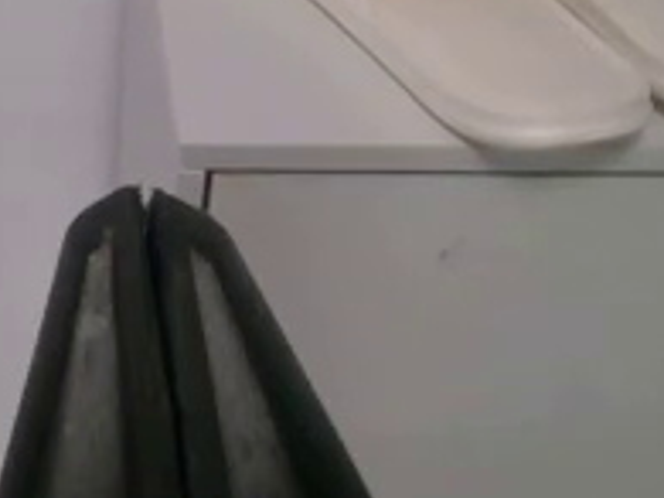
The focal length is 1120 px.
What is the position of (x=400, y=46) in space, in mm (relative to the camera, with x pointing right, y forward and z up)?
(18, 345, 60)

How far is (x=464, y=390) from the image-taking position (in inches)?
15.55

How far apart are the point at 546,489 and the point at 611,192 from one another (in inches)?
5.53

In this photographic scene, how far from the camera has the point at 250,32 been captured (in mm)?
360

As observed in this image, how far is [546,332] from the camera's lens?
385 millimetres

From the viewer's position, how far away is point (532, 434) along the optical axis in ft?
1.372

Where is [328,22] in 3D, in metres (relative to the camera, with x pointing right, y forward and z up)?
(-0.003, 0.374, 0.074)

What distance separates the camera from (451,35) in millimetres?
351

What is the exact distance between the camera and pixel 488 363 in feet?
1.274

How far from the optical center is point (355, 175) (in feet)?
1.065

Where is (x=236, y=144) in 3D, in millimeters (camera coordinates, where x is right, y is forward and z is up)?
(-28, 309, 29)

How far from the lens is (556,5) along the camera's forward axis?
372mm

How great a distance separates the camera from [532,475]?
1.429ft
